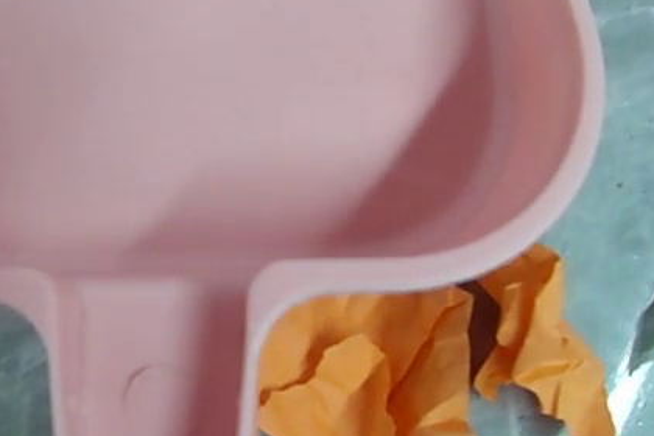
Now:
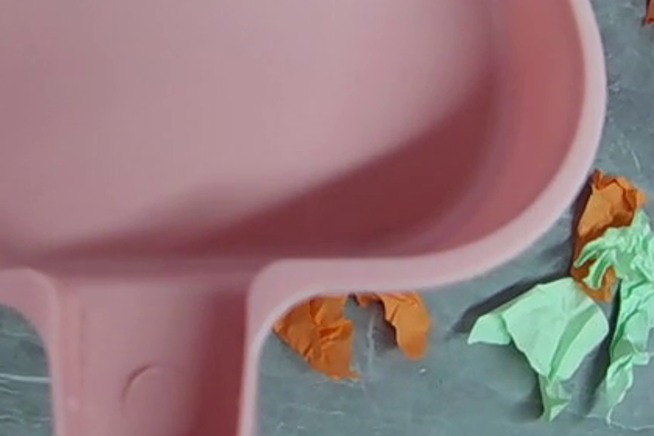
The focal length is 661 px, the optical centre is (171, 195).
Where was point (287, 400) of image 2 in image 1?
out of view
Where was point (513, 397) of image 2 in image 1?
out of view
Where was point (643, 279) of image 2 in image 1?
out of view
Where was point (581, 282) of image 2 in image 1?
out of view
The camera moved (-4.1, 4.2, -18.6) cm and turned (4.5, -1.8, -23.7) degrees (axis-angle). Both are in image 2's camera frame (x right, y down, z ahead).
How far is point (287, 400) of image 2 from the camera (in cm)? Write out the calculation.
Same point in image 1: out of view, so can't triangulate
Depth ≈ 32.8 cm
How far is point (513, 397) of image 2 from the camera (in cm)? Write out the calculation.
Same point in image 1: out of view, so can't triangulate
Depth ≈ 32.0 cm
